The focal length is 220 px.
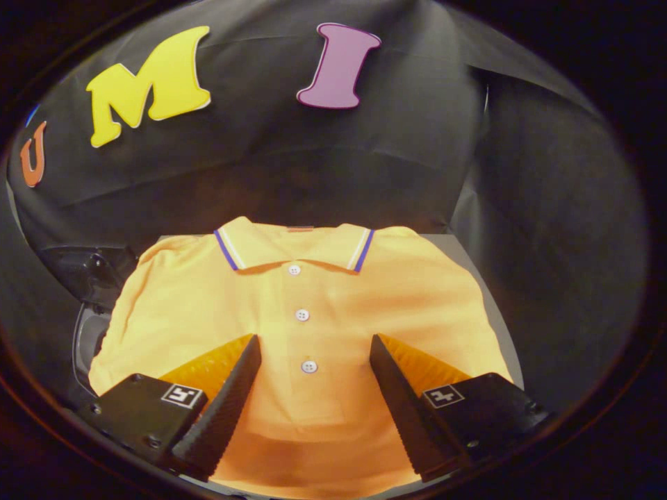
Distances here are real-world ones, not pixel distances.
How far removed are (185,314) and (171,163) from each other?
0.488 meters

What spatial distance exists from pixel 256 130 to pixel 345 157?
0.230 metres

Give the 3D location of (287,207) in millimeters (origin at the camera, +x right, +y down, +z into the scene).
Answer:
(-126, -137, 605)

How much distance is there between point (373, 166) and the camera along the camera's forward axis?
520 mm

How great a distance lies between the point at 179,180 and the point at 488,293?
0.650m

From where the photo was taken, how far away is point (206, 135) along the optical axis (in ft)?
1.234

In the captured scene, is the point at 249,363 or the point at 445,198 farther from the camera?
the point at 445,198

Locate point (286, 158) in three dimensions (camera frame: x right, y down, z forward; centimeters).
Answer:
(-11.0, -25.4, 49.1)

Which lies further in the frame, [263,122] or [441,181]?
[441,181]

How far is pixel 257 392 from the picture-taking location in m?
0.096

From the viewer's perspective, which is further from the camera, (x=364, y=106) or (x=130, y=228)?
(x=130, y=228)

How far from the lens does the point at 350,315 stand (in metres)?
0.139

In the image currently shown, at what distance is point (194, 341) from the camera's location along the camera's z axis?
0.377 ft

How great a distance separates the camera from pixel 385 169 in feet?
1.683

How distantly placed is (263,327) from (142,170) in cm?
57.8

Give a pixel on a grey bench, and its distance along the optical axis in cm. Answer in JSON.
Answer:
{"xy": [444, 244], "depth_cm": 22.0}

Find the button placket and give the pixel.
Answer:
(302, 314)

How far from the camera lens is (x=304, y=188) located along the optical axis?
0.569 m

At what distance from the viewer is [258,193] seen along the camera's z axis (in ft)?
1.791
